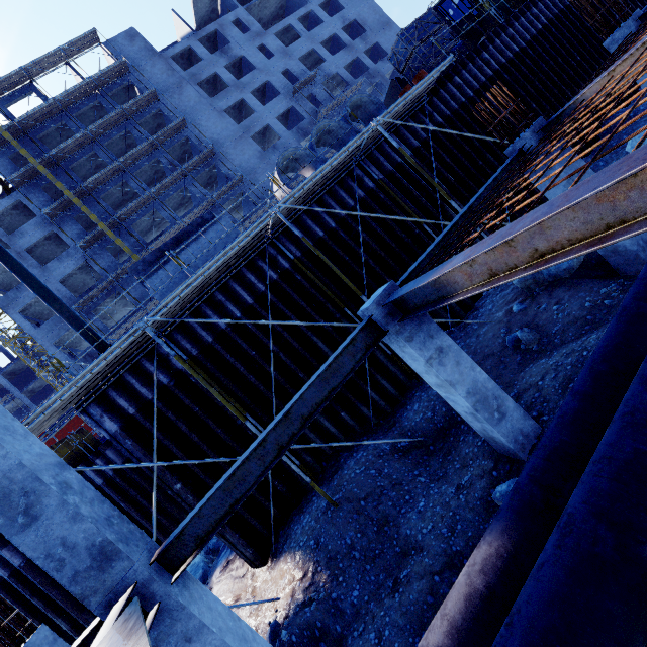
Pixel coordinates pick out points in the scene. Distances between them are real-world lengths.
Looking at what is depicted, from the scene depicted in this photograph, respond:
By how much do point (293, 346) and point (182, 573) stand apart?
5625 millimetres

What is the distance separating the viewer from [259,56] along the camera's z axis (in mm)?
37750

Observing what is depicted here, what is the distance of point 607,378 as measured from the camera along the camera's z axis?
14.2ft

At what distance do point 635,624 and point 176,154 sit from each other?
4356cm

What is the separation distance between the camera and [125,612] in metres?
2.97

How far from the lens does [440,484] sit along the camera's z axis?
21.1ft

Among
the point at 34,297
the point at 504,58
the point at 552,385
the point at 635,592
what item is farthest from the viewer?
the point at 34,297

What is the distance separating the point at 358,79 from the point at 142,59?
24.5m

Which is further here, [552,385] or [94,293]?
[94,293]

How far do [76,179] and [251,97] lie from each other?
2026 centimetres

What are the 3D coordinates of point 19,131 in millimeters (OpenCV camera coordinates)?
(-28128, -17738, 29953)

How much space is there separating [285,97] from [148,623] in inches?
1779

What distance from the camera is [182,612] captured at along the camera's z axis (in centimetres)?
382

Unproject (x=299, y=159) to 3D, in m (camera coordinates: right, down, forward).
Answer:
(-0.83, -5.71, 11.24)

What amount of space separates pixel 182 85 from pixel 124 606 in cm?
4470

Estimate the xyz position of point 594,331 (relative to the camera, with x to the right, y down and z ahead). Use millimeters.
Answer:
(5244, 146, 6250)

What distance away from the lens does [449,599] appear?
3678 millimetres

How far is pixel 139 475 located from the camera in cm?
1466

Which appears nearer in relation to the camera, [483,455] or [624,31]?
[483,455]

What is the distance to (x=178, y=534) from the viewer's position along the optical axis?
4.05m

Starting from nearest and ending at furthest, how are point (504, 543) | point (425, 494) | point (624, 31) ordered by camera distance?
1. point (504, 543)
2. point (425, 494)
3. point (624, 31)

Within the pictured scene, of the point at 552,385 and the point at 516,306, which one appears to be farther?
the point at 516,306

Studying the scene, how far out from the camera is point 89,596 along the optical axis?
3650 mm
